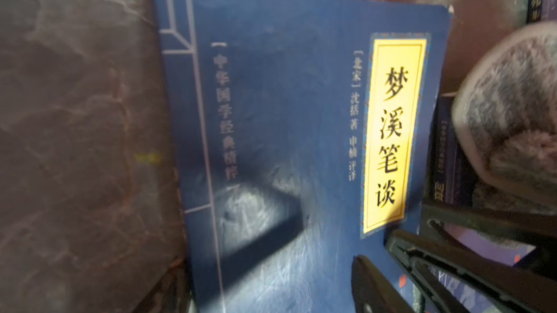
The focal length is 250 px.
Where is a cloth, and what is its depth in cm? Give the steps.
Pixel: (537, 110)
Opposite edges: (537, 23), (537, 204)
Span in pixels = 204 − 23 = 181 px
Actual span ≈ 9.9 cm
Depth = focal length × actual span / span in pixels = 250 × 9.9 / 181 = 13.7 cm
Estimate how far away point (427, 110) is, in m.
0.134
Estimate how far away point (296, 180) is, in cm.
10.5
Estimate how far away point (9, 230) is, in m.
0.072
